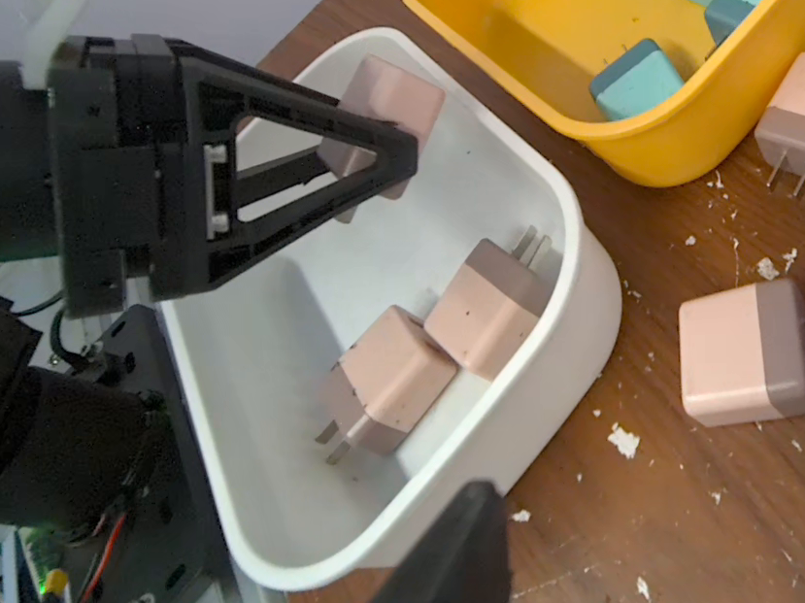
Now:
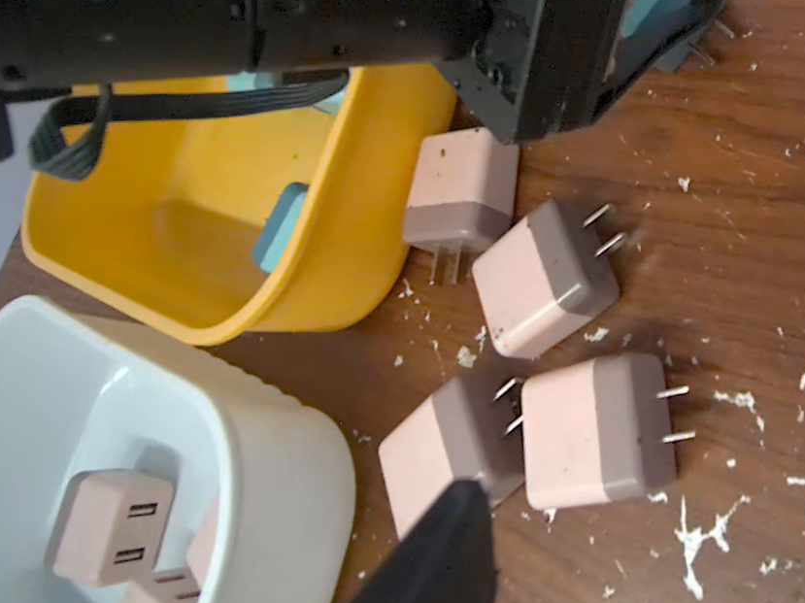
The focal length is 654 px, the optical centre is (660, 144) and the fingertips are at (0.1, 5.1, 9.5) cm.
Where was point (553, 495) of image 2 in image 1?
out of view
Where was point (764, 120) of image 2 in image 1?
out of view
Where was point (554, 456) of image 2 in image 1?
out of view
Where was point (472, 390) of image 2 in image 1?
[800, 299]
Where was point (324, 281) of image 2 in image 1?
[673, 137]
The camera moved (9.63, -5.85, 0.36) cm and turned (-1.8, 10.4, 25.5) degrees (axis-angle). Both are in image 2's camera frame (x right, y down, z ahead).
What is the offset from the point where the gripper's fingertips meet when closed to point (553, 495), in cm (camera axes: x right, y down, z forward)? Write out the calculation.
Match in image 1: out of view, so can't triangulate
Depth by eye ≈ 21.9 cm
Right of the camera ≈ -3.6 cm
Down from the camera ≈ 11.0 cm
Offset = (right, down, depth) - fingertips = (-3.6, 11.0, 21.9) - (0.1, 5.1, 9.5) = (-3.7, 5.9, 12.4) cm
Between the fingers? no
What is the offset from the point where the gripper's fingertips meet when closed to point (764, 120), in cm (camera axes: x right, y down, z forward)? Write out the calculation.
Match in image 1: out of view, so can't triangulate
Depth by eye ≈ 26.2 cm
Right of the camera = (x - centre x) · depth / focal length = (764 - 660) · 26.2 / 654 = 4.2 cm
Down from the camera = (y - centre y) · depth / focal length = (120 - 144) · 26.2 / 654 = -1.0 cm
Offset = (right, down, depth) - fingertips = (4.2, -1.0, 26.2) - (0.1, 5.1, 9.5) = (4.1, -6.1, 16.7) cm
Between the fingers? no
